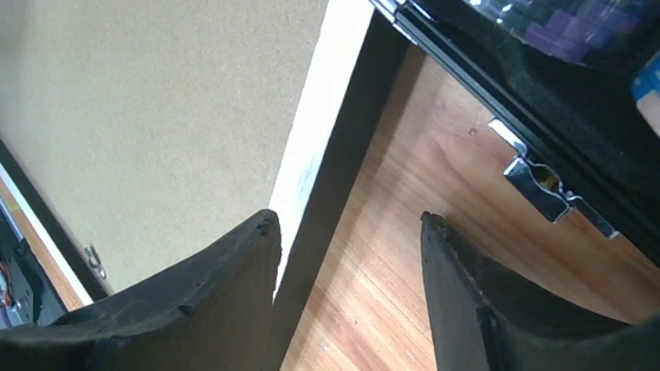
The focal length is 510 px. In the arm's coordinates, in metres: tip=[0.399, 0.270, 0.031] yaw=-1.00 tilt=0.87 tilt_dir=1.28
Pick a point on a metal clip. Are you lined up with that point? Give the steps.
Metal clip: at (534, 177)
Where the gripper would land, going straight down: (386, 208)
Error right in the picture ≈ 0.061 m
Error up in the picture ≈ 0.030 m
Picture right, in the arm's axes = (cos(yaw), sin(yaw)) = (cos(-1.00), sin(-1.00)) = (0.540, -0.841)
Picture up, in the arm's axes = (-sin(yaw), cos(yaw)) = (0.841, 0.540)
Move = error right · picture right + error up · picture up = 0.061 · (0.540, -0.841) + 0.030 · (0.841, 0.540) = (0.058, -0.035) m
New position = tip + move = (0.399, 0.270) + (0.058, -0.035) = (0.457, 0.235) m
Distance to move = √(0.058² + (-0.035)²) = 0.068 m
Lined up (within 0.02 m)? 0.068 ≥ 0.02, so no
